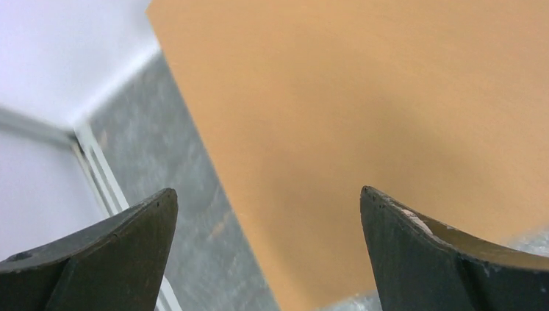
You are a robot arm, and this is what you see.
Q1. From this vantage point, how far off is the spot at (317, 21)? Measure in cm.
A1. That's 26.7 cm.

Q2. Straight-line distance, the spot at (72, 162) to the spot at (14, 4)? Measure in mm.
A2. Approximately 283 mm.

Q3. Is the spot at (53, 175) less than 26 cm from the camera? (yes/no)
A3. No.

